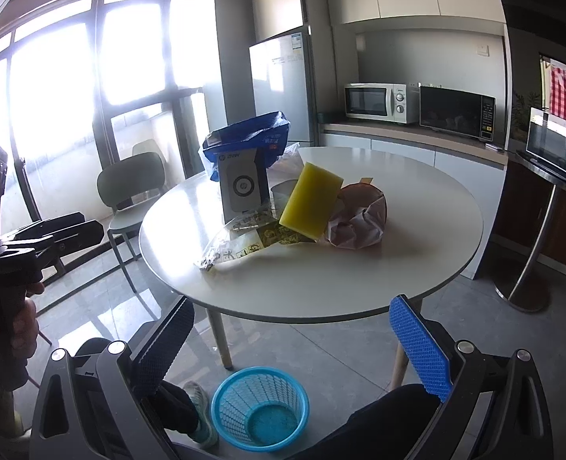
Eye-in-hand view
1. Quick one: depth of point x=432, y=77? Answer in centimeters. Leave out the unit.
116.9
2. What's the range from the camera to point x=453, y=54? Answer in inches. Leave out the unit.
37.8
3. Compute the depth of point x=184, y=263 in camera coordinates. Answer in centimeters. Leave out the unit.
32.1
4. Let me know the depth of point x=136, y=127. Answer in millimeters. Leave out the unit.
1794
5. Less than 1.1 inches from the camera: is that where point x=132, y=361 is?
No.
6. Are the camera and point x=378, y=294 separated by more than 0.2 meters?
Yes.
